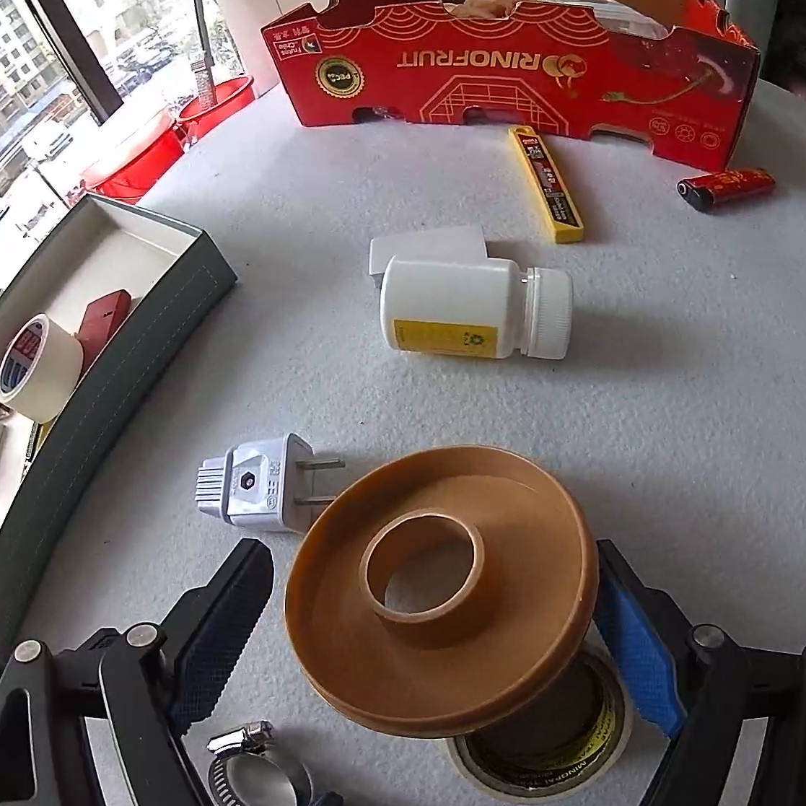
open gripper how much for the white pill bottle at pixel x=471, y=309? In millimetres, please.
32 millimetres
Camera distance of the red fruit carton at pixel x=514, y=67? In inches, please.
7.1 inches
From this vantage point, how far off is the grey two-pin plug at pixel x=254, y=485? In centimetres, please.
14.0 centimetres
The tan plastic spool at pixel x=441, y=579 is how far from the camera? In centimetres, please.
12.3 centimetres
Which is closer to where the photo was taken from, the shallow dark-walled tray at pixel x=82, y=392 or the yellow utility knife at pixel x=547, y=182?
The shallow dark-walled tray
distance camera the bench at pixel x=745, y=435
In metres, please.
0.134 metres
